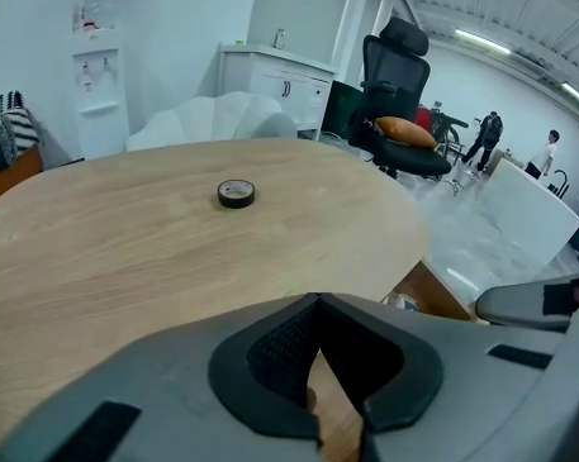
<question>does the spot at 175,312 sit closer to the lens than the spot at 223,147 does
Write 1 for yes and 0 for no.</question>
<answer>1</answer>
<question>Is the gap between the camera and the spot at 241,351 smaller than 5 cm? Write 1 for yes and 0 for no.</question>
<answer>0</answer>
<question>Estimate depth: the spot at 217,206. Answer in cm. No need to be exact.</question>
<answer>Approximately 28 cm</answer>
<question>Please identify which of the spot at 342,200 and the spot at 397,158 is nearest the camera.</question>
<answer>The spot at 342,200</answer>
<question>In the actual world, the spot at 241,351 is how far from the spot at 223,147? Answer in cm. No need to be exact.</question>
<answer>Approximately 46 cm</answer>
<question>how far between the spot at 175,312 and the spot at 379,123
Answer in cm. No need to be exact.</question>
<answer>Approximately 116 cm</answer>
